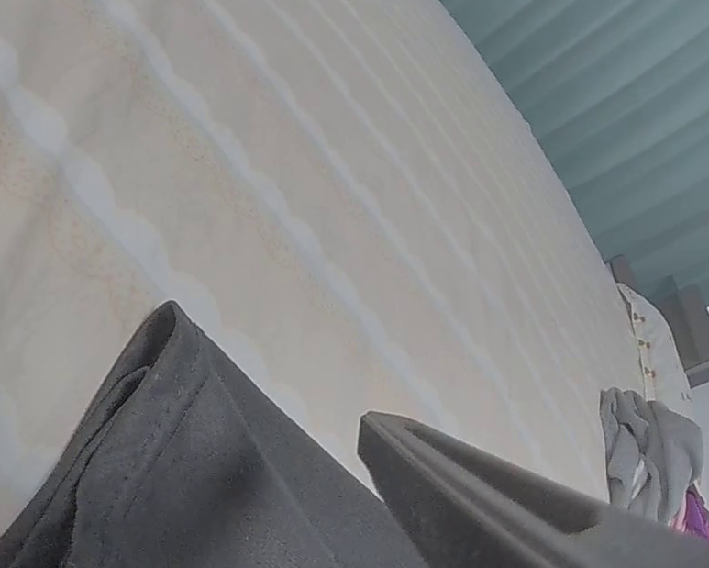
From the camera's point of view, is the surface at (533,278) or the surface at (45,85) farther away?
surface at (533,278)
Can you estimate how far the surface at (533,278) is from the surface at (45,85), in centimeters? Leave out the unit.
54.1
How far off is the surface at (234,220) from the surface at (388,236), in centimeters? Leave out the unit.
12.9
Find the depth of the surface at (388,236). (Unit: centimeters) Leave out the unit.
30.1
